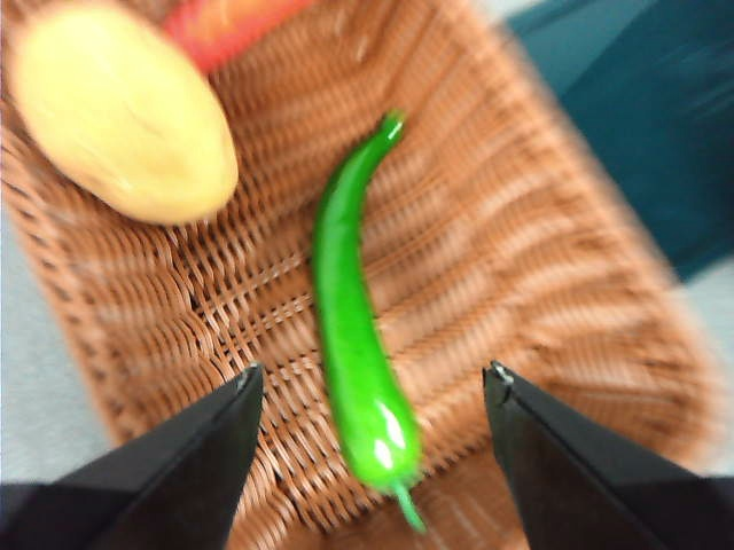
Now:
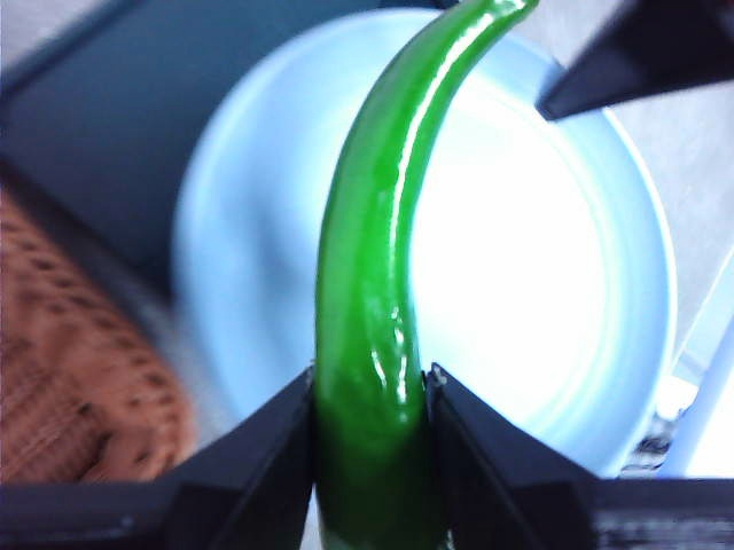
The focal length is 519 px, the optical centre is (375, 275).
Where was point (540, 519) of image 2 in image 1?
on the gripper
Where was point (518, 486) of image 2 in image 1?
on the gripper
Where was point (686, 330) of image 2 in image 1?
out of view
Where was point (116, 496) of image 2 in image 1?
on the gripper
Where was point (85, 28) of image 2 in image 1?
out of view
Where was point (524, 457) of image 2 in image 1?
on the gripper
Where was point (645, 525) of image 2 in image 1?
on the gripper
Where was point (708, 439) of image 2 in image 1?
out of view
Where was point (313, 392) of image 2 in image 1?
on the gripper
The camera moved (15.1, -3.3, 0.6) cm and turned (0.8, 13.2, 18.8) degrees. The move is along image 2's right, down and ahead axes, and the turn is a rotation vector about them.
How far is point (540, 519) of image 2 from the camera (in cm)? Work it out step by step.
In image 1: it moves with the camera, so can't triangulate
Depth ≈ 6.8 cm
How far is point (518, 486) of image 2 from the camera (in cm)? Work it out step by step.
In image 1: it moves with the camera, so can't triangulate
Depth ≈ 7.6 cm
